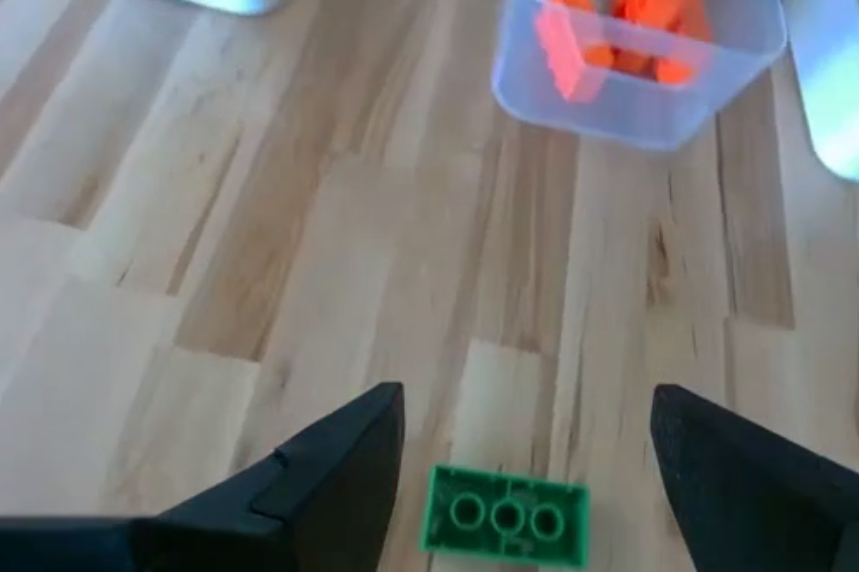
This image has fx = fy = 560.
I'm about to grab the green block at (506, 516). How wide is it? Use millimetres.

Around 31 mm across.

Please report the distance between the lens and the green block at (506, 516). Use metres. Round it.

Roughly 0.22 m.

